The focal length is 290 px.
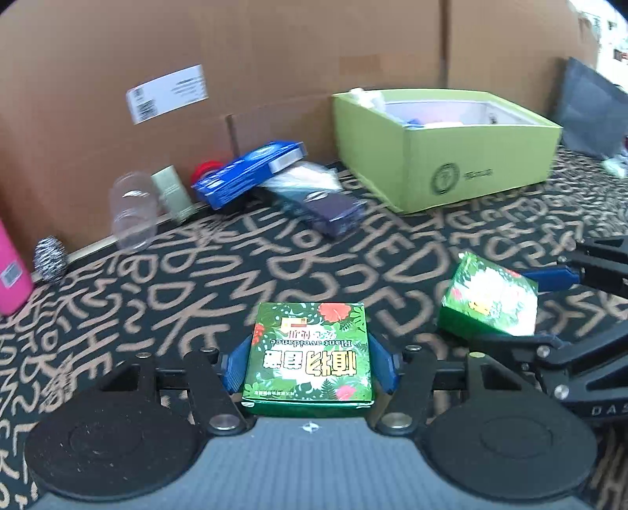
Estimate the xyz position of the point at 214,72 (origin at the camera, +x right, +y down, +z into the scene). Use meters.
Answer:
(-0.102, -0.202, 0.247)

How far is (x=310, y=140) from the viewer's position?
348 mm

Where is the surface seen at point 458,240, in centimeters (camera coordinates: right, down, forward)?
(12.7, -2.2, 23.5)

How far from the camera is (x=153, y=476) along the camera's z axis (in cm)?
4.0

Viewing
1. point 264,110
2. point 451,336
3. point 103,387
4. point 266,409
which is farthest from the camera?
point 264,110

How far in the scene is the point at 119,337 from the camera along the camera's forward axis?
0.177m

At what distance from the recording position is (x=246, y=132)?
1.004ft

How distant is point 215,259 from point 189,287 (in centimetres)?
3.5

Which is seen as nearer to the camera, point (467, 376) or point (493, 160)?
point (467, 376)

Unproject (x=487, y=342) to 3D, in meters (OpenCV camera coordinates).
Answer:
(0.089, 0.039, 0.128)

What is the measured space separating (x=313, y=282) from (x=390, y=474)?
0.166 meters

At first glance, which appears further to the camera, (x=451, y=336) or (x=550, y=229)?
(x=550, y=229)

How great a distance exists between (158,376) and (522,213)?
35.4 cm

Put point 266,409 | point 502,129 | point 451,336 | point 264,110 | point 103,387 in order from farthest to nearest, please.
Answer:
point 264,110 > point 502,129 > point 451,336 > point 266,409 > point 103,387

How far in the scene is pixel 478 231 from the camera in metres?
0.243

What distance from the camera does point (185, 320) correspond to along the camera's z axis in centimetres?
18.8

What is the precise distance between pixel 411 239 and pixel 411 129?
9.3 centimetres

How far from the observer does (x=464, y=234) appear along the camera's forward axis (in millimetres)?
241

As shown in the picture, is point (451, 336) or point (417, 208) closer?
point (451, 336)

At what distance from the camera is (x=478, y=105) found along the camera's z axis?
35.1 cm

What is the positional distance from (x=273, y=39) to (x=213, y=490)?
0.356 m

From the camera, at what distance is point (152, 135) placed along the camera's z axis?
257 millimetres

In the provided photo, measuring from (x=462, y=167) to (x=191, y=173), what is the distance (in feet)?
0.952
